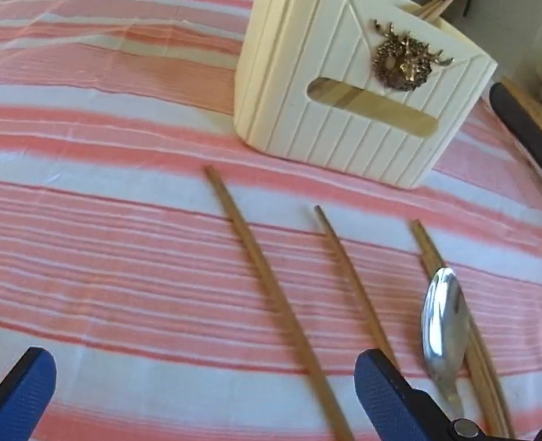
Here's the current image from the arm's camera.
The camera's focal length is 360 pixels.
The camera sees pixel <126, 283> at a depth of 14.9 cm.
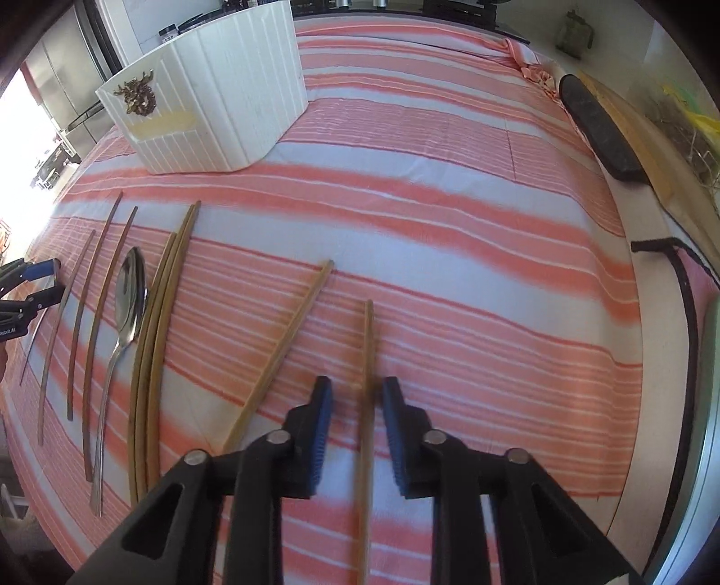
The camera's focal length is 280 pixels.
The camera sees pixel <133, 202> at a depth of 18.9 cm.
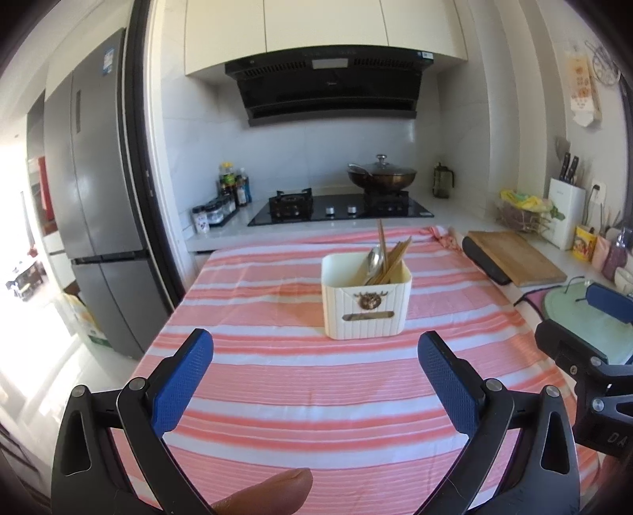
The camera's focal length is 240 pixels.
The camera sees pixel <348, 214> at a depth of 96.5 cm.
